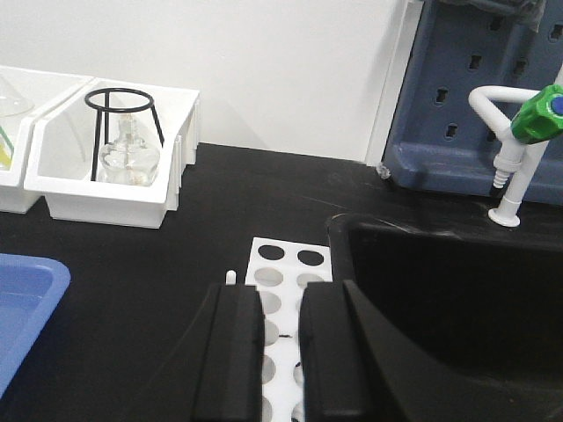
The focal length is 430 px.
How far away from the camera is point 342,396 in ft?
0.26

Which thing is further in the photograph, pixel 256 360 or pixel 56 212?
pixel 56 212

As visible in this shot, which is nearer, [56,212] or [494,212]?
[56,212]

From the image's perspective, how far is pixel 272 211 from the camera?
0.60 meters

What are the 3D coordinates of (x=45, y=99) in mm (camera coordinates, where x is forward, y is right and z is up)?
(659, -349, 146)

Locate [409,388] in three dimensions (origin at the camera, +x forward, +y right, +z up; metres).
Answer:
(0.072, 0.021, -0.031)

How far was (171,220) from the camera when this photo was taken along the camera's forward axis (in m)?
0.55

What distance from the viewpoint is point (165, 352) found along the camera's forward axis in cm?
38.4

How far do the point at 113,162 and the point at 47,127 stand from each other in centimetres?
8.9

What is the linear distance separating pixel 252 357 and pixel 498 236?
613mm

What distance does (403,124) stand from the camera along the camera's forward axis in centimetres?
70.7

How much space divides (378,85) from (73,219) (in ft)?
1.61

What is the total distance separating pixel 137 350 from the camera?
1.254 ft

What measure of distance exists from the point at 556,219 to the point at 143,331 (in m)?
0.61

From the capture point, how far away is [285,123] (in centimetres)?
74.5

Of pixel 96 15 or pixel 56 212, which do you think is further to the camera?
pixel 96 15

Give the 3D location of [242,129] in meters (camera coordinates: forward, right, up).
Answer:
(0.752, -0.064, 0.116)

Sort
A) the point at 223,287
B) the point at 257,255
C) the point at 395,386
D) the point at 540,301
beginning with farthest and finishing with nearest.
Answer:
the point at 540,301
the point at 257,255
the point at 223,287
the point at 395,386

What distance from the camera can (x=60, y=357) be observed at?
36.8 cm

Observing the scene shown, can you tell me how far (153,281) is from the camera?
456 mm

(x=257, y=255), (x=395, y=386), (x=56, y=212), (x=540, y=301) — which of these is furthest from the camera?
(x=540, y=301)

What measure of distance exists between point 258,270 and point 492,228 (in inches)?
16.84

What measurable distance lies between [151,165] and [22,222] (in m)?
0.17
